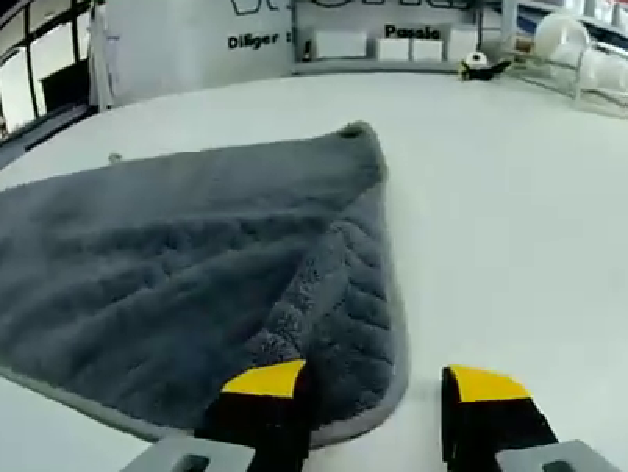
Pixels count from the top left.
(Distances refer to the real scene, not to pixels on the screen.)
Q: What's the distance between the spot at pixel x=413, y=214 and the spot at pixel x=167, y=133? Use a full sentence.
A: distance from the spot at pixel x=413, y=214 to the spot at pixel x=167, y=133 is roughly 469 mm
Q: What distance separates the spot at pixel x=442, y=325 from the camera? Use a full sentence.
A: Relative to the camera, the spot at pixel x=442, y=325 sits at a depth of 142 mm.
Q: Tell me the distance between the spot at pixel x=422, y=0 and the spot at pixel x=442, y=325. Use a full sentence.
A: A string stretched from the spot at pixel x=422, y=0 to the spot at pixel x=442, y=325 would measure 2813 mm.
